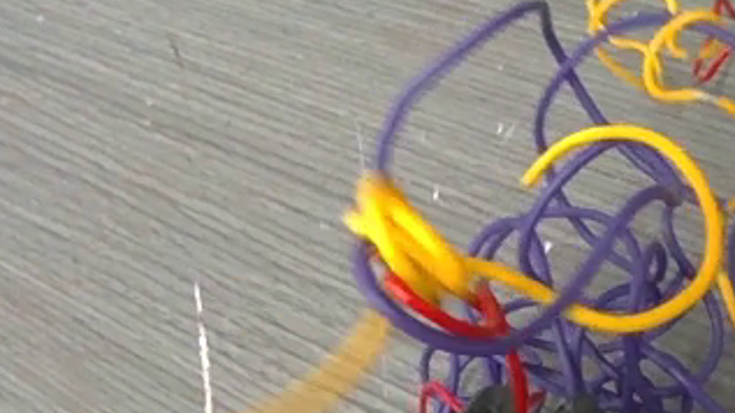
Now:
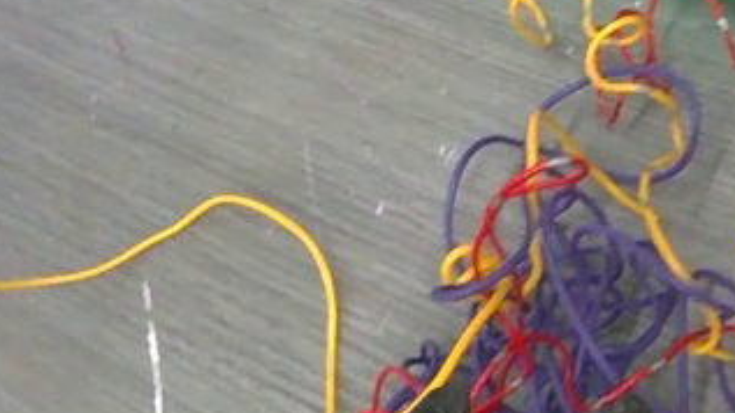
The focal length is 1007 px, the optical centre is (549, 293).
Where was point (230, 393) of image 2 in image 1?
[281, 397]
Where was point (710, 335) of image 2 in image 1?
moved
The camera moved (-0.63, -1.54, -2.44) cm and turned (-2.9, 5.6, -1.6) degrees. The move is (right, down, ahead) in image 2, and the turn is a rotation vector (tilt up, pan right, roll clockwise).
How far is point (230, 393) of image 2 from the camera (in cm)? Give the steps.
Match in image 1: (281, 397)
Lens distortion: small
Corrected for the turn = (281, 397) rotated by (2.9, -5.6, 1.6) degrees = (171, 339)
Shift in x = 171 − 230 = -59 px
Pixels from centre = 171 − 549 = -378 px
Depth = (focal length × move right − pixels from centre × move ahead) / shift = (1007 × (-0.63) − (-378) × (-2.44)) / (-59) = (-634.41 − 922.32) / (-59) = -1556.73 / (-59) = 26.4 cm
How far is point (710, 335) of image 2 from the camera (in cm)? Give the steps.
Match in image 1: it moved, so can't triangulate
Estimated depth ≈ 23.2 cm
